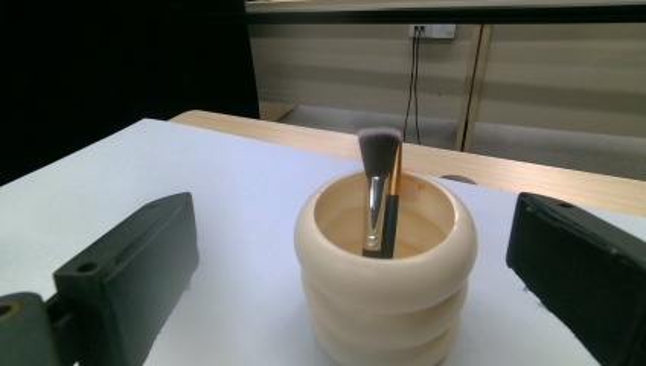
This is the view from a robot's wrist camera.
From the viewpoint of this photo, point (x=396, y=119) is 1605mm away.
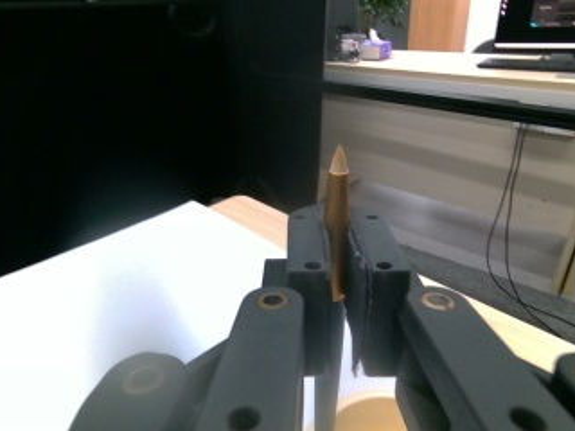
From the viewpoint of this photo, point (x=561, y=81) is 1113mm away.
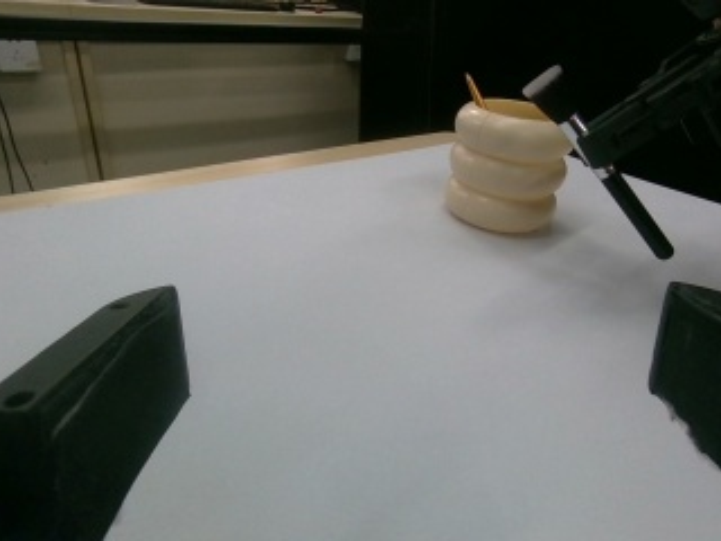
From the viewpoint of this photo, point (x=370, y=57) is 1408mm away.
